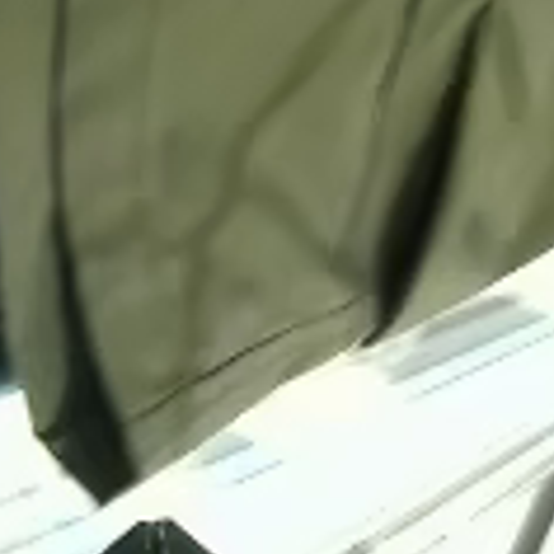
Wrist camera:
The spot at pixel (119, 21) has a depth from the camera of 20 cm.
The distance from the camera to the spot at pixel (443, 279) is 35 cm.
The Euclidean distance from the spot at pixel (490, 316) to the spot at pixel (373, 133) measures 15 cm.
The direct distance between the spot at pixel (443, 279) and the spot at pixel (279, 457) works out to 7 cm.
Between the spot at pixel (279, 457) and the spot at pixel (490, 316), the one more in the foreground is the spot at pixel (279, 457).
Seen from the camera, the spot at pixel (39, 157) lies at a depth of 20 cm.
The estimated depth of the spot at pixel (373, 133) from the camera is 29 cm.
